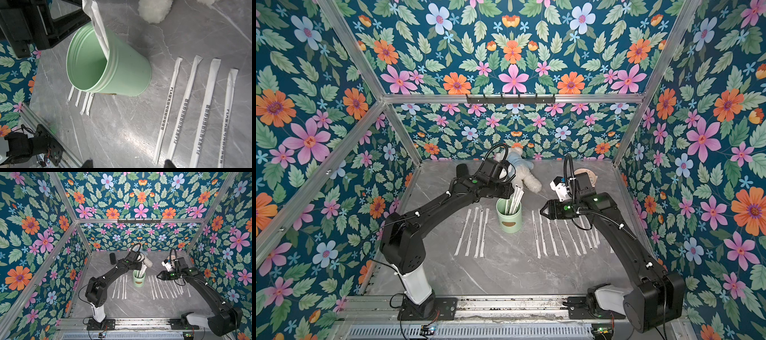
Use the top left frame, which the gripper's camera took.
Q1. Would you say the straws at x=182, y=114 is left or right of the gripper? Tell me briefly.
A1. Right, judging by the image.

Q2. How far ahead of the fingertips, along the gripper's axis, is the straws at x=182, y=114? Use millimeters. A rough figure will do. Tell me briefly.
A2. I'd say 156 mm.

